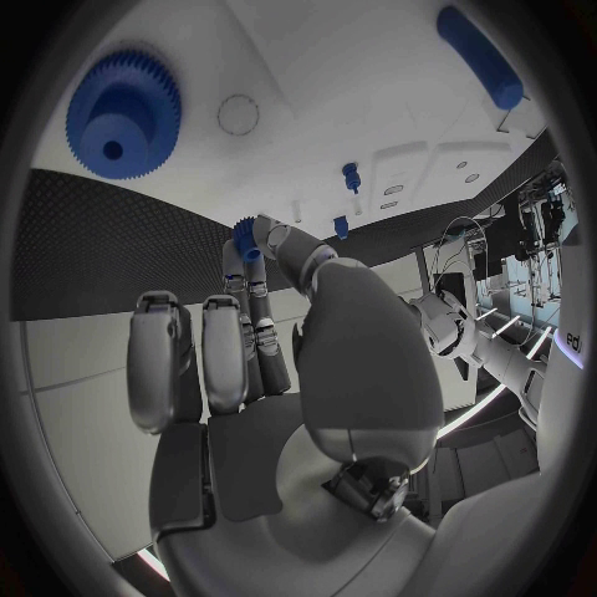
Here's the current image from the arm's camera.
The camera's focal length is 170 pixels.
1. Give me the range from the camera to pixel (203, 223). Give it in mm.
167 mm
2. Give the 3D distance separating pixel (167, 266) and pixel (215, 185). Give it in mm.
195 mm
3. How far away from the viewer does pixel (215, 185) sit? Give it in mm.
116 mm
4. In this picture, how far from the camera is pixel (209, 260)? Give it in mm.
280 mm
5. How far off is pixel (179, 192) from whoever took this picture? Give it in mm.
105 mm
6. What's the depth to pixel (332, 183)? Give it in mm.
153 mm
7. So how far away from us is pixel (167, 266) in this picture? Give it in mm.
235 mm
